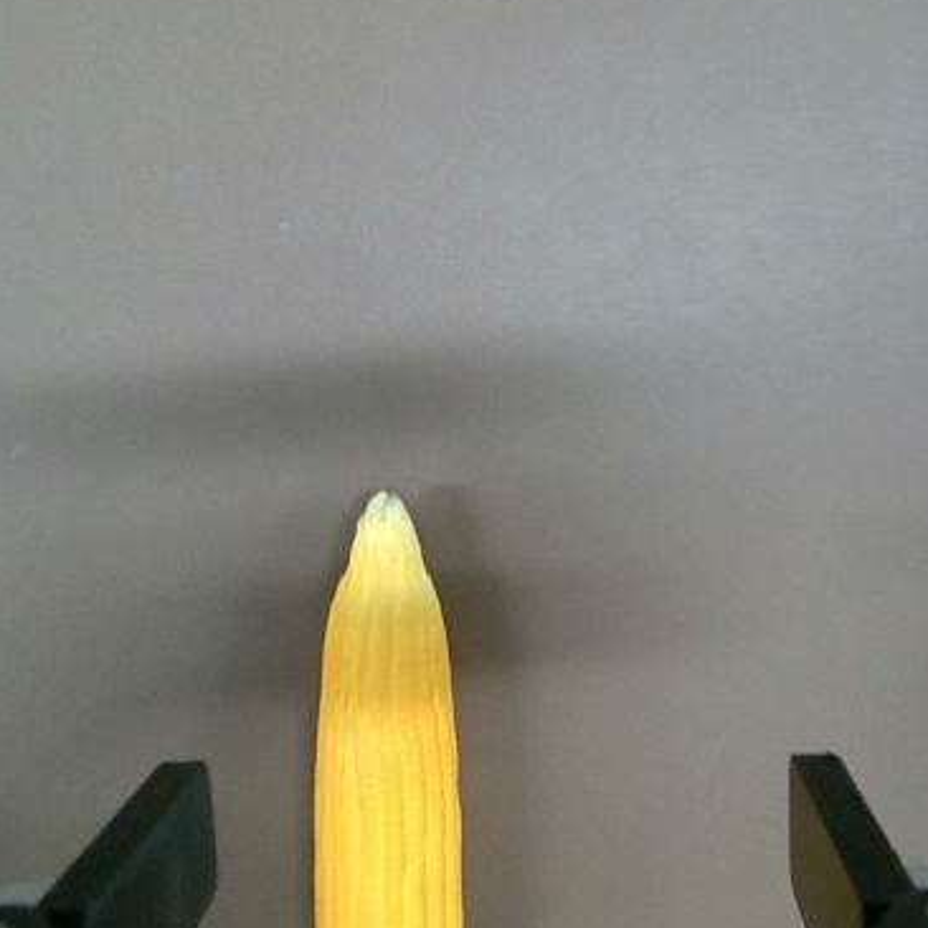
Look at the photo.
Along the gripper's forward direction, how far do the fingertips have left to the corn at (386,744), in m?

Approx. 0.156 m.

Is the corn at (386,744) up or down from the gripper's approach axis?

Down.

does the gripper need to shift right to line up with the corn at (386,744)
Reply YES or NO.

NO.

